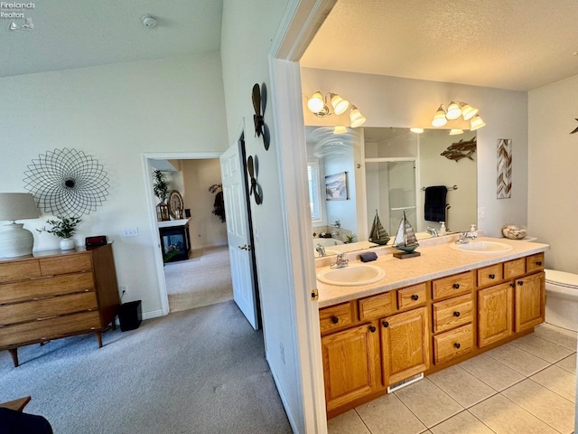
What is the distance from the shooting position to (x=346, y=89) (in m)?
2.04

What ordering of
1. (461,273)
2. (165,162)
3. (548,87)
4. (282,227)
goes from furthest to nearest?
(165,162) > (548,87) > (461,273) > (282,227)

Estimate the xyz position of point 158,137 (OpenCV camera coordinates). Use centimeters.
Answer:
(-162, -98, 288)

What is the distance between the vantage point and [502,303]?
190 centimetres

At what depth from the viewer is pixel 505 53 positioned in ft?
6.30

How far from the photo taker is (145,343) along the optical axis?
2.44 m

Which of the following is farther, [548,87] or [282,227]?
[548,87]

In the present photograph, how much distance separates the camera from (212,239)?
23.1ft

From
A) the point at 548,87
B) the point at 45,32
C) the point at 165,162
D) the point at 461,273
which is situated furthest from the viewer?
the point at 165,162

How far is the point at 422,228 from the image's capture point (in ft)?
8.05

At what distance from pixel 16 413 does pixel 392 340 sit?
1.78m

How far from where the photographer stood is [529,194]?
280 centimetres

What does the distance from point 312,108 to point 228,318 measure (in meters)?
2.50

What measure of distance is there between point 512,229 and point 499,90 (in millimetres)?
1555

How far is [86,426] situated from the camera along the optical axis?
1542 millimetres

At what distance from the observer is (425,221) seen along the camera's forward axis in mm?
2467

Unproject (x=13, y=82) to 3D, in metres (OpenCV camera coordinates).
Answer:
(-2.95, -1.44, 2.48)

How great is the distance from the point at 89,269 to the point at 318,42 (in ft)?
9.51

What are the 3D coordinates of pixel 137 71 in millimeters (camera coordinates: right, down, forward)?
(-1811, -1736, 2771)

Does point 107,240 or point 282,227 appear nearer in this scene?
point 282,227

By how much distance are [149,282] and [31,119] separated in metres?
2.21

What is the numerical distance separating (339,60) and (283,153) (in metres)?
1.32

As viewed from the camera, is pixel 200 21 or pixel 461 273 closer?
pixel 461 273
